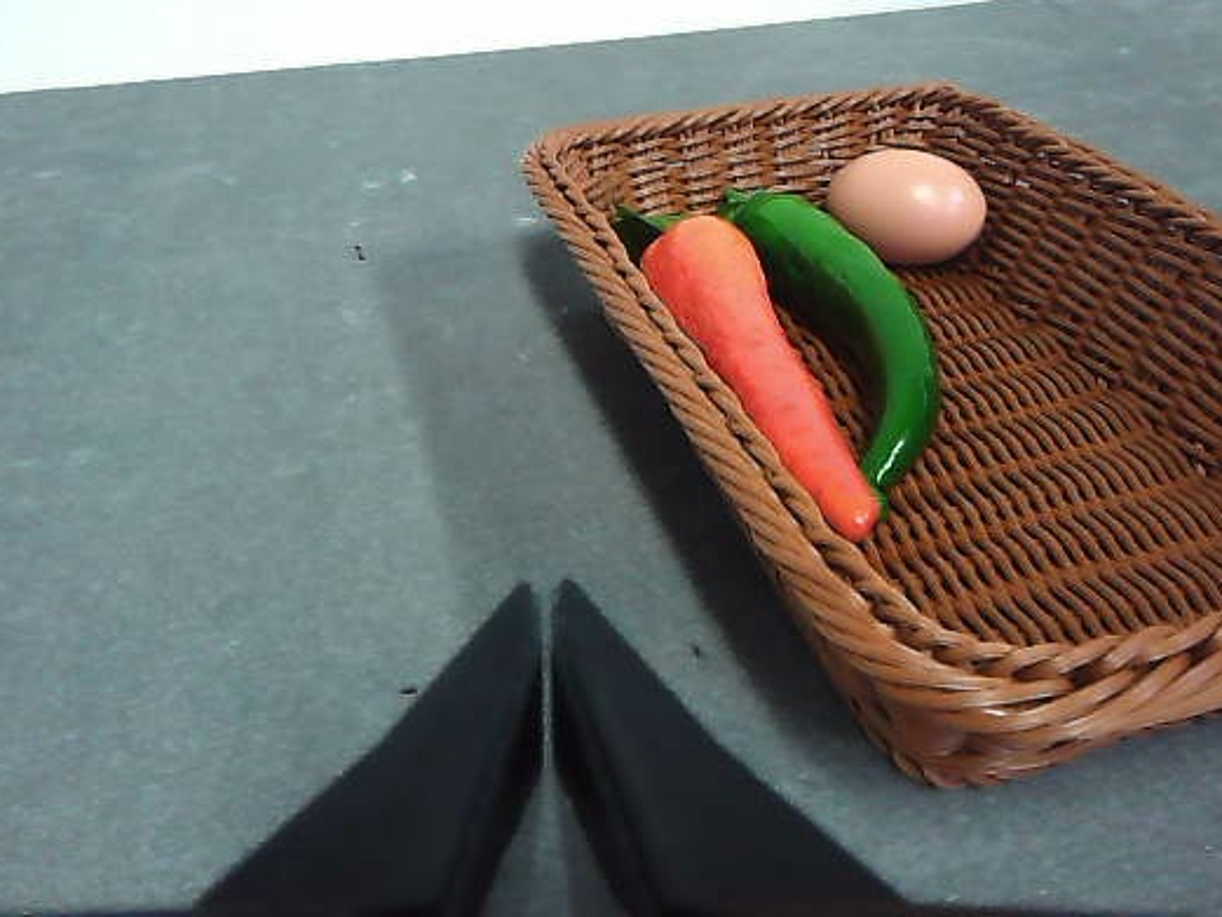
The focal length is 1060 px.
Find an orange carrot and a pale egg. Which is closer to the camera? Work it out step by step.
Orange carrot: at (754, 357), depth ≈ 31.6 cm
Pale egg: at (906, 207), depth ≈ 40.4 cm
Compare the depths: 31.6 < 40.4
Closer: orange carrot
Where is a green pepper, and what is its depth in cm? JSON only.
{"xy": [864, 315], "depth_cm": 34.6}
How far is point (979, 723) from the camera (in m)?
0.184
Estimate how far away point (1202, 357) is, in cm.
32.4
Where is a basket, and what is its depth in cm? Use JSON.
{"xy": [1094, 683], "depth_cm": 18.5}
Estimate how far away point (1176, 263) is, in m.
0.339
